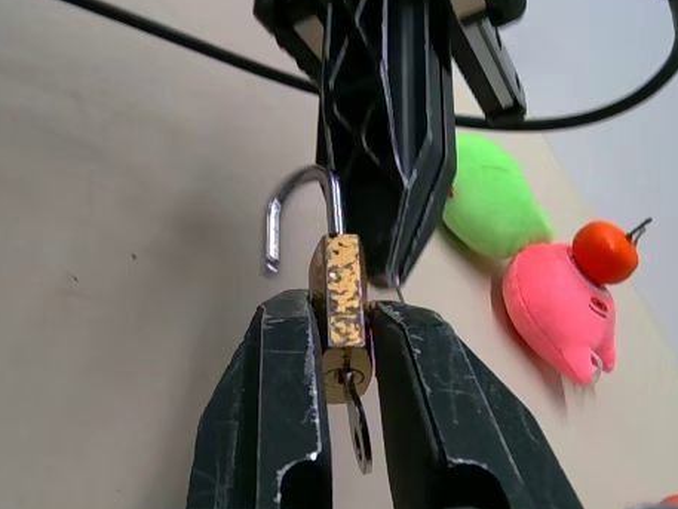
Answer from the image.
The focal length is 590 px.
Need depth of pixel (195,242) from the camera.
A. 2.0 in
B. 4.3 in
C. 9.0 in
C. 9.0 in
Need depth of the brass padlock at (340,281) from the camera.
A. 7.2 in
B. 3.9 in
B. 3.9 in
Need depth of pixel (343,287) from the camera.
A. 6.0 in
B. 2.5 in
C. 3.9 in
C. 3.9 in
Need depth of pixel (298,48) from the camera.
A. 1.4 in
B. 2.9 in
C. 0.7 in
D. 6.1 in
D. 6.1 in
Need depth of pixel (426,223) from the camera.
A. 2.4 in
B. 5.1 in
B. 5.1 in
